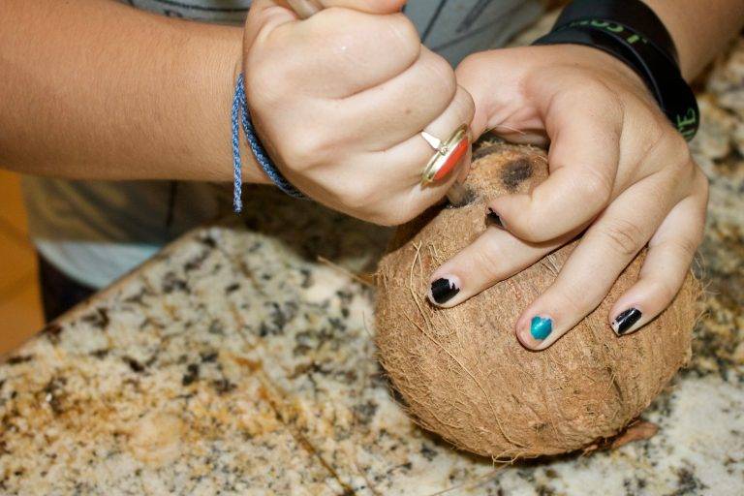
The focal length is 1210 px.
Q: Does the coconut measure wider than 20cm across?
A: No.
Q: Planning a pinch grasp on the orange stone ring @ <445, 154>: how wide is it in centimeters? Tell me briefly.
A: 1.4cm, roughly.
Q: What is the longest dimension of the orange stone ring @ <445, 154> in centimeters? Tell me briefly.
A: Probably 2.3cm.
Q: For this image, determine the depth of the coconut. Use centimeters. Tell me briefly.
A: Estimated at 42.7cm.
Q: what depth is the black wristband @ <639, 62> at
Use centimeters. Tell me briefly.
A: 46.7cm from the camera.
